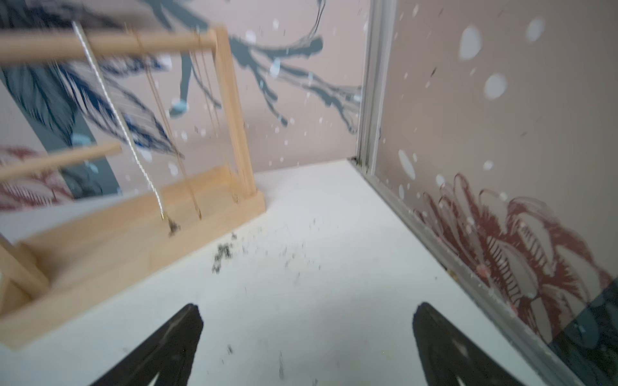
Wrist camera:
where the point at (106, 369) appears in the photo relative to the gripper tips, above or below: Below.
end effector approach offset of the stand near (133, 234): 9 inches.
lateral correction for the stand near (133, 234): Left.
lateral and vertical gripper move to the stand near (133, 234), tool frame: Left: 11 inches, down: 5 inches.
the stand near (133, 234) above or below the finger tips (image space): Above.
